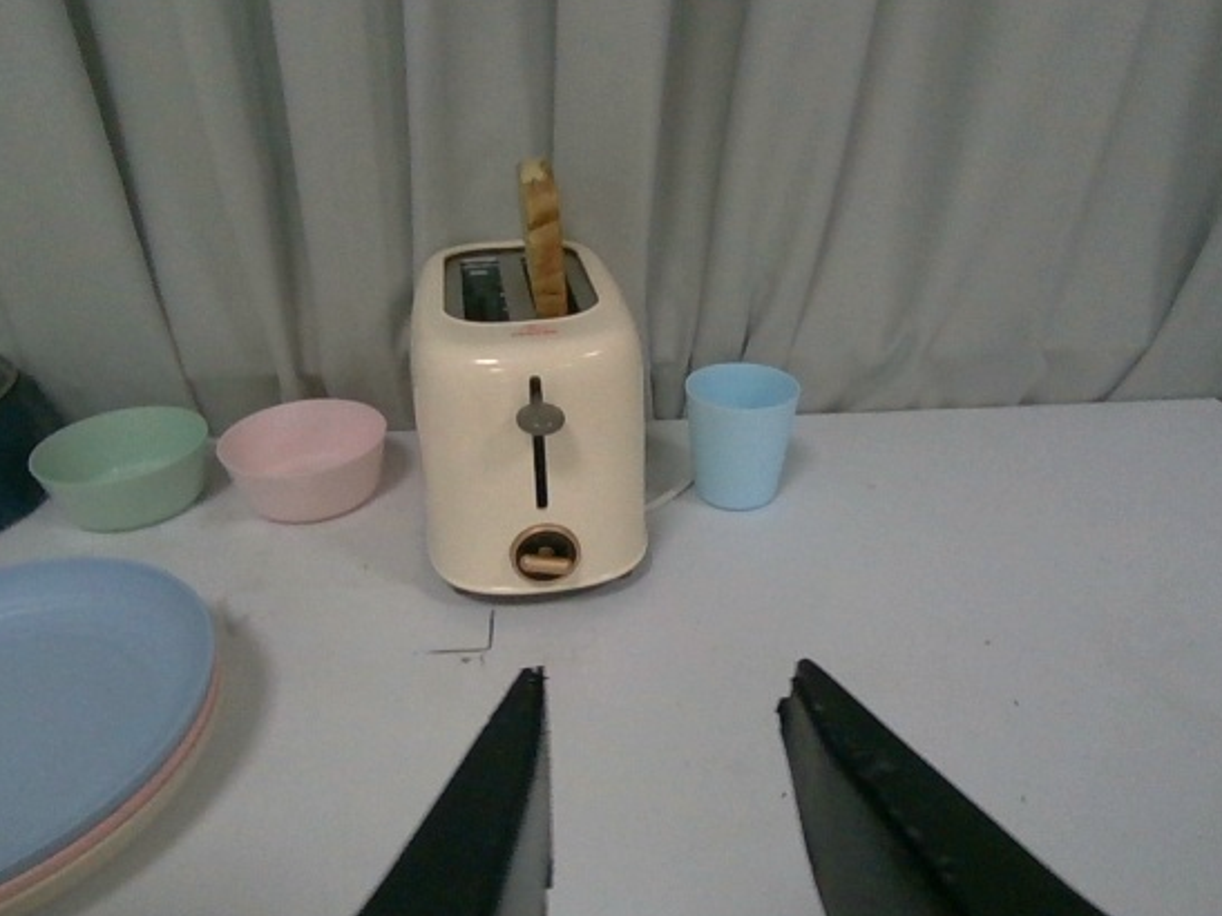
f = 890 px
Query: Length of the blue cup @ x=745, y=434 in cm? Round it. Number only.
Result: 11
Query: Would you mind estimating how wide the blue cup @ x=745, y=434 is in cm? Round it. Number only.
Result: 7
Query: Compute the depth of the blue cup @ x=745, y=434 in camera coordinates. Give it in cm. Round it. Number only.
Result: 58
